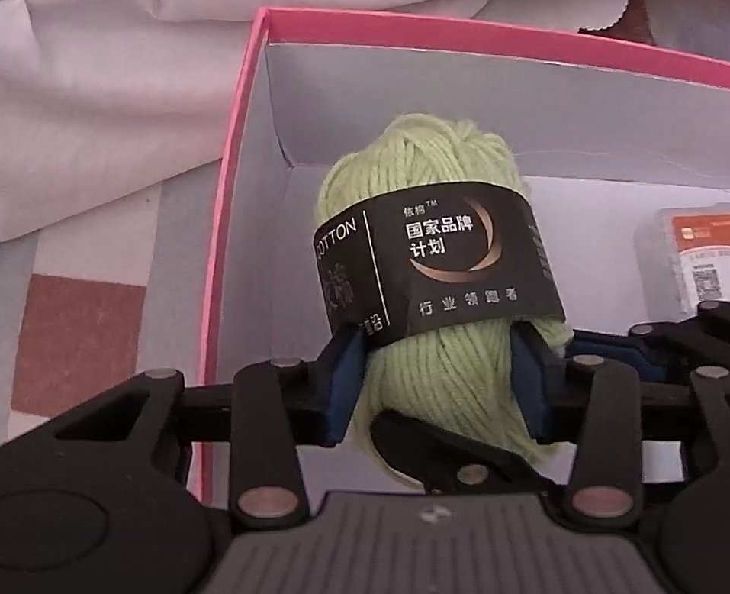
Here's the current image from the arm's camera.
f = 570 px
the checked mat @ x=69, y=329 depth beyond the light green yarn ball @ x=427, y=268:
4 in
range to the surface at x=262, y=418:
3 in
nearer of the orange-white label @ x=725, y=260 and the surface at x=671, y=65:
the surface at x=671, y=65
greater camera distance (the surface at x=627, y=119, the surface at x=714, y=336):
the surface at x=627, y=119
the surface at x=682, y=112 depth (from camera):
8 in
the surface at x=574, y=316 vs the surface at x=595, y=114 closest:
the surface at x=595, y=114
